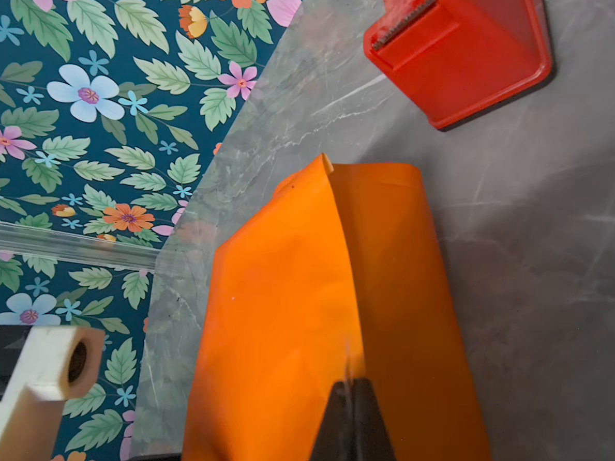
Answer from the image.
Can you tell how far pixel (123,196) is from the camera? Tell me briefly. Around 69.0 centimeters.
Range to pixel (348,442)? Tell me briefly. Somewhere near 8.1 centimeters.
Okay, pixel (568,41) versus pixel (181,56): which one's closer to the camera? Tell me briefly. Pixel (568,41) sits closer.
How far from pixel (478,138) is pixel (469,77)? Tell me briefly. Just about 3.3 centimeters.
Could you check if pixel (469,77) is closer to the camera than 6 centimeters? No
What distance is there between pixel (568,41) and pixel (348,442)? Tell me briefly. 16.4 centimeters or so.
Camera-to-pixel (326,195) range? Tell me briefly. It's about 12.7 centimeters away.
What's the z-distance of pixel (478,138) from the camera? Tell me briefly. Roughly 15.9 centimeters from the viewpoint.
